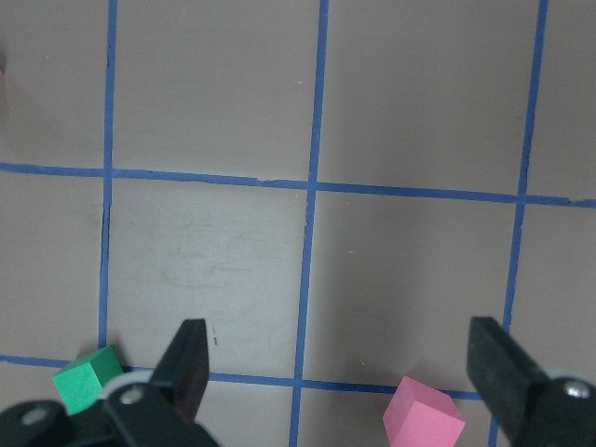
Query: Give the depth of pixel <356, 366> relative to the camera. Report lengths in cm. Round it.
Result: ~52 centimeters.
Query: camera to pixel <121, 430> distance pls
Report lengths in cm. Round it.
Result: ~9 centimeters.
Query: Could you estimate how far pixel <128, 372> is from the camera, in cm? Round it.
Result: ~52 centimeters.
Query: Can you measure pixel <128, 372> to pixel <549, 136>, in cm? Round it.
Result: ~56 centimeters.
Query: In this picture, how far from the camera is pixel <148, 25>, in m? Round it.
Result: ~0.49 meters.
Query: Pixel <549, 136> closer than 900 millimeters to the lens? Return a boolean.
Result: True
